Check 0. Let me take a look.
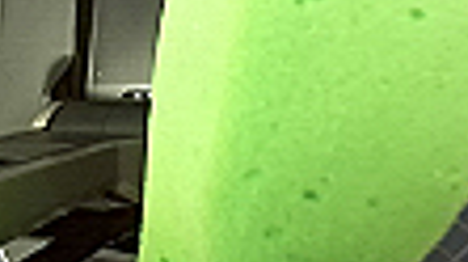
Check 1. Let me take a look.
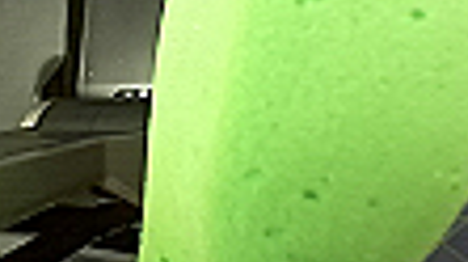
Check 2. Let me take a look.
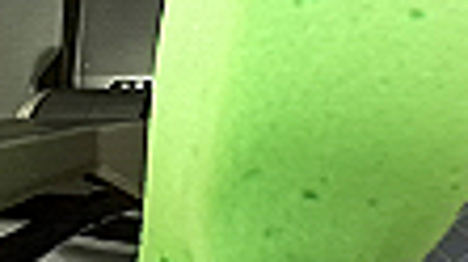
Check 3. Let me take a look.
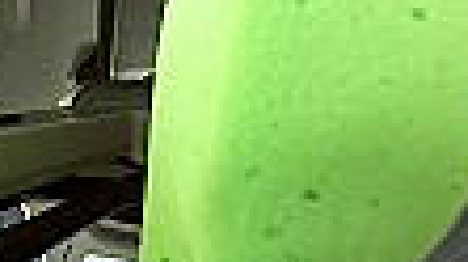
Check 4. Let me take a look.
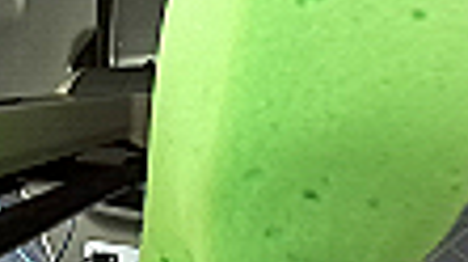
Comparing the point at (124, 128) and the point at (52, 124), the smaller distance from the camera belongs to the point at (52, 124).
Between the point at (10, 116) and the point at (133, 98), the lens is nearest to the point at (10, 116).
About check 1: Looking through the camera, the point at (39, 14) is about 45.2 centimeters away.
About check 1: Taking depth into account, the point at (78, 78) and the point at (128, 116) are 17.3 centimeters apart.
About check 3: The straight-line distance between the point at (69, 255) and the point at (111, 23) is 32.6 centimeters.
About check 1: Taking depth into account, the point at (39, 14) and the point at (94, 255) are 31.4 centimeters apart.
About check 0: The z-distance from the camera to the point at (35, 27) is 45.6 centimeters.
